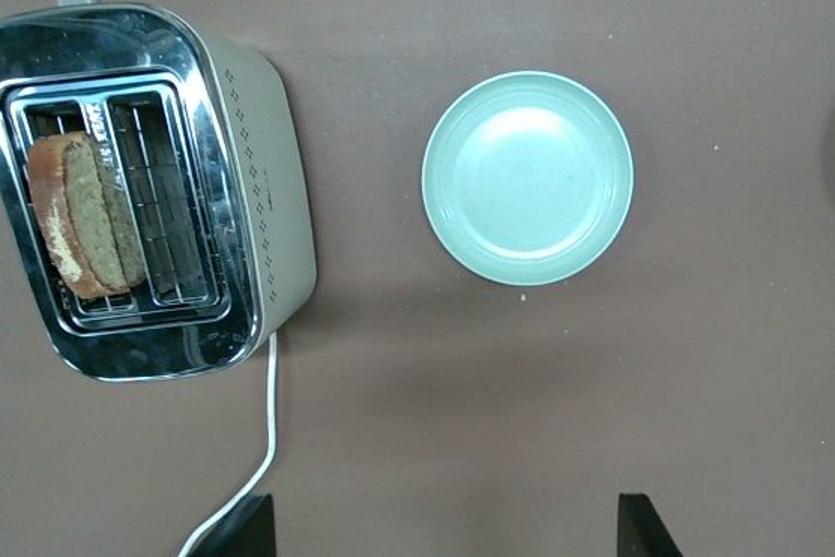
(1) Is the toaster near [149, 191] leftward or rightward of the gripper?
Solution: left
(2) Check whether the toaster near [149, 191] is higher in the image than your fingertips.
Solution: yep
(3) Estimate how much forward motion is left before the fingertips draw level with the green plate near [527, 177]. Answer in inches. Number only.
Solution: 16
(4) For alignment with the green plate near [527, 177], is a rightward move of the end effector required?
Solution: yep
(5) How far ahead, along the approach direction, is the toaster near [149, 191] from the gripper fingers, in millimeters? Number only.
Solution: 248
